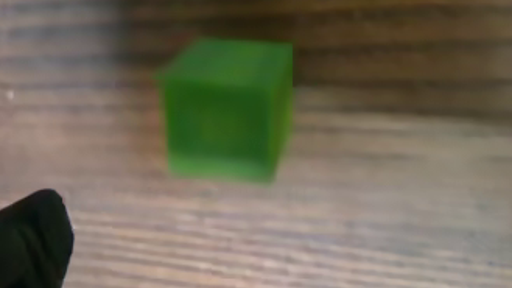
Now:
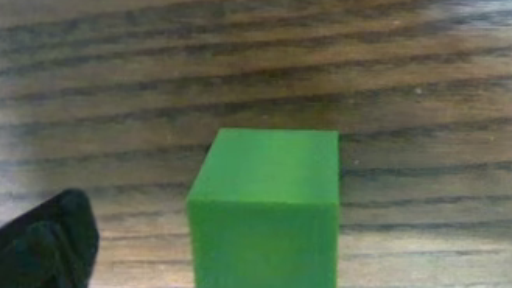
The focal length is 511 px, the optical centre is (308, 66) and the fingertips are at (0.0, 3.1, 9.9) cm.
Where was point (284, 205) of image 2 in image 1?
[233, 87]
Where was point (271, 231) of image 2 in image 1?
[224, 105]
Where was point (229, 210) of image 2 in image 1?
[192, 88]
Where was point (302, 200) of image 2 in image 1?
[247, 84]
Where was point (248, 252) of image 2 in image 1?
[206, 120]
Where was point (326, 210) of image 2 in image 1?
[266, 93]
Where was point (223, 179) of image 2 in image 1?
[191, 68]
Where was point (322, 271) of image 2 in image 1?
[264, 140]
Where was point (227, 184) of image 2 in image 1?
[194, 71]
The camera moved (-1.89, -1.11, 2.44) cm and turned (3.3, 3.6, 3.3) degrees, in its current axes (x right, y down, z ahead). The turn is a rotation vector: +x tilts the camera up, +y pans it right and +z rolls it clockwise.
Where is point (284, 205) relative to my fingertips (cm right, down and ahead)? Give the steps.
Match in image 1: (233, 87)
Lens distortion: small
Corrected for the turn = (233, 87) rotated by (-3.3, -3.6, -3.3) degrees = (202, 122)
Shift in y = 122 - 205 = -83 px
Pixels from centre = 122 - 66 = 56 px
Depth = (focal length * move down - pixels from centre * move ahead) / shift = (511 * (-1.11) - 56 * 2.44) / (-83) = (-567.21 - 136.64) / (-83) = -703.85 / (-83) = 8.5 cm
Right of the camera = (x - centre x) * depth / focal length = (284 - 308) * 8.5 / 511 = -0.4 cm
Down from the camera = (y - centre y) * depth / focal length = (205 - 66) * 8.5 / 511 = 2.3 cm
From the fingertips = (right, down, depth) - fingertips = (-0.4, 2.3, 8.5) - (0.0, 3.1, 9.9) = (-0.4, -0.8, -1.4) cm
Between the fingers? maybe
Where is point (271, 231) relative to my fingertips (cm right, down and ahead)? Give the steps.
Match in image 1: (224, 105)
Lens distortion: small
Corrected for the turn = (224, 105) rotated by (-3.3, -3.6, -3.3) degrees = (193, 141)
Shift in y = 141 - 231 = -90 px
Pixels from centre = 141 - 66 = 75 px
Depth = (focal length * move down - pixels from centre * move ahead) / shift = (511 * (-1.11) - 75 * 2.44) / (-90) = (-567.21 - 183) / (-90) = -750.21 / (-90) = 8.3 cm
Right of the camera = (x - centre x) * depth / focal length = (271 - 308) * 8.3 / 511 = -0.6 cm
Down from the camera = (y - centre y) * depth / focal length = (231 - 66) * 8.3 / 511 = 2.7 cm
From the fingertips = (right, down, depth) - fingertips = (-0.6, 2.7, 8.3) - (0.0, 3.1, 9.9) = (-0.6, -0.4, -1.6) cm
Between the fingers? maybe
